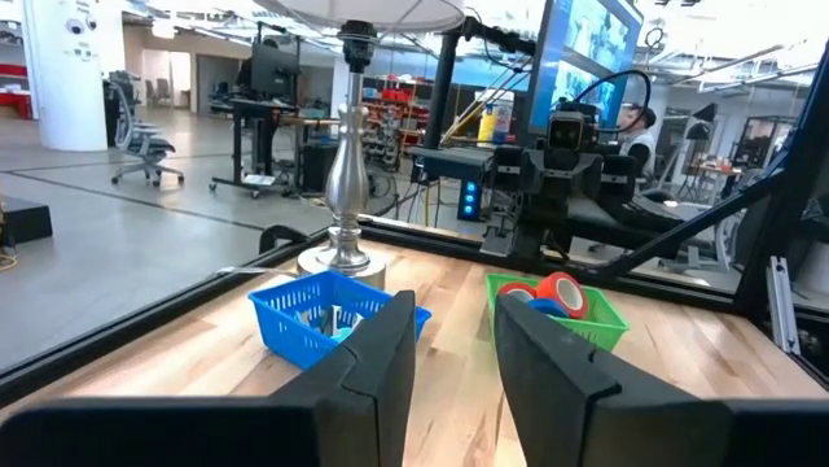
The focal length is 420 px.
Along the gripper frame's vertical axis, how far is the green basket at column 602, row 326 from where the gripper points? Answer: 184 mm down
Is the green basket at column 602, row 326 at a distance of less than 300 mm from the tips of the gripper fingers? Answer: no
